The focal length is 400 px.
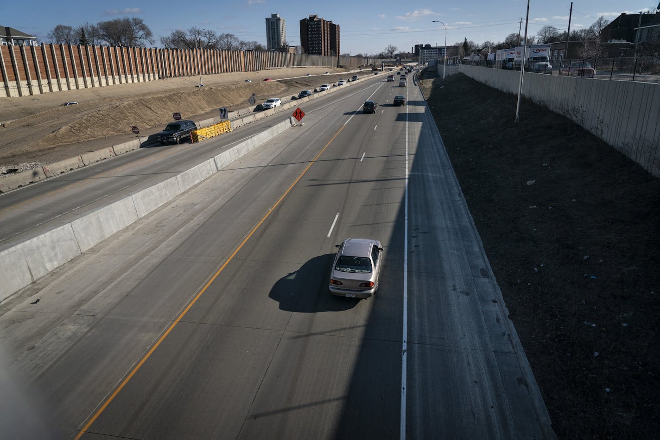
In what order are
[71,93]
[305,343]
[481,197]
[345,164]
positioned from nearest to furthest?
[305,343] → [481,197] → [345,164] → [71,93]

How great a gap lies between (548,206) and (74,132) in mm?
39826

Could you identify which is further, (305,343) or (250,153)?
(250,153)

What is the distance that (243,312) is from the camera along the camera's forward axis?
436 inches

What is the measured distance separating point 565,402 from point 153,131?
143 feet

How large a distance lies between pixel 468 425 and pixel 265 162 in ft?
77.3

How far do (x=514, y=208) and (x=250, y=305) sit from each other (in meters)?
12.2

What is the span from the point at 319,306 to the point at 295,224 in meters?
6.35

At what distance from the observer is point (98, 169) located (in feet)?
90.3

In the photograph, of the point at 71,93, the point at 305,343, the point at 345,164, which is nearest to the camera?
the point at 305,343

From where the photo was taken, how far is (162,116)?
5025 centimetres

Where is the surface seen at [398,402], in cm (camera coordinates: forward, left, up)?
(812, -141, -374)

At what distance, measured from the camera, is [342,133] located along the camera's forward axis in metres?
38.2

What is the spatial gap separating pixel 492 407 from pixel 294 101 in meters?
58.5

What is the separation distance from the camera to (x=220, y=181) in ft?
78.1

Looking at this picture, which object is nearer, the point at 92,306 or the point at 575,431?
the point at 575,431

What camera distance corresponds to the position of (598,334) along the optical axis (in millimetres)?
9422

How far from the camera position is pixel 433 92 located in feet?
224

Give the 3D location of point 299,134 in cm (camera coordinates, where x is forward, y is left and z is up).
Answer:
(3856, 300, 834)

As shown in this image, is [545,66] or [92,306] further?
[545,66]

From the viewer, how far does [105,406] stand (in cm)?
798

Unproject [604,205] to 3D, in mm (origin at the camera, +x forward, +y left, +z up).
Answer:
(14234, -9865, 533)

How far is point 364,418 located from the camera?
775 cm
